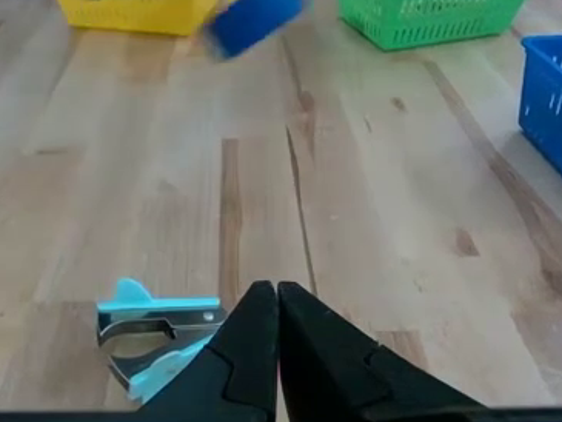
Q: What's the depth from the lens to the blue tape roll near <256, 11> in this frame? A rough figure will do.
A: 11 inches
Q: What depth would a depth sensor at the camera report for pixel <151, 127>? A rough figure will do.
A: 13 inches
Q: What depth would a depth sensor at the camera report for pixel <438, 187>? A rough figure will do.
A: 12 inches
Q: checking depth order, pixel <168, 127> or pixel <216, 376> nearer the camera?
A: Pixel <216, 376>
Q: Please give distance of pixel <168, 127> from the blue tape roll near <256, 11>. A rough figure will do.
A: 4 inches
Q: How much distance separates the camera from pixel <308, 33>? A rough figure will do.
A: 19 inches
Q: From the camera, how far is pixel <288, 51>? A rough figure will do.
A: 17 inches
